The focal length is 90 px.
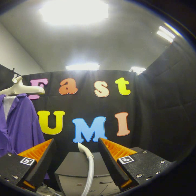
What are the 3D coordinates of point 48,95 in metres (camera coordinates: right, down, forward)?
(-0.565, -0.039, 0.911)

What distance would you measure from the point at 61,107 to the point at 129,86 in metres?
0.842

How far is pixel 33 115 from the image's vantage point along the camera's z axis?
336 millimetres

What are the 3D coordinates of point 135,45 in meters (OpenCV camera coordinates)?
(1.076, -1.515, 1.786)

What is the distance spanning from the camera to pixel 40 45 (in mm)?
1525

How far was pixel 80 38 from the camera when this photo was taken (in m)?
1.575

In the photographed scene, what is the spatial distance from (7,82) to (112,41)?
232.5cm

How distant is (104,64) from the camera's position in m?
2.634

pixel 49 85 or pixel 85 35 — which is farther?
pixel 85 35

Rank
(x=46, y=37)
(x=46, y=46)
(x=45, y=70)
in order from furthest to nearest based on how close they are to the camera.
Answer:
(x=45, y=70)
(x=46, y=46)
(x=46, y=37)

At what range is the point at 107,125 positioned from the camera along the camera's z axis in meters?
0.861

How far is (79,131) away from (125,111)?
0.521 meters

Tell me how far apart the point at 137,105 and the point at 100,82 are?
1.721 feet

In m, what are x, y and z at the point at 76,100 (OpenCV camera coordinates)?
(-0.233, 0.035, 0.946)

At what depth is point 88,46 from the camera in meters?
1.885

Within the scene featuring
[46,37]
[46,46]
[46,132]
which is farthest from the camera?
[46,46]

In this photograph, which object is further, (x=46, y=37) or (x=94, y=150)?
(x=46, y=37)

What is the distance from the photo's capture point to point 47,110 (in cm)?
83.4

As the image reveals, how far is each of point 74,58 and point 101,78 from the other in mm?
1725

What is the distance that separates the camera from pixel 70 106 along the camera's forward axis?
2.983ft

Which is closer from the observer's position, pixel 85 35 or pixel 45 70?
pixel 85 35

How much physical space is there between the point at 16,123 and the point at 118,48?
2527mm

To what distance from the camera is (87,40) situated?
167.2 centimetres
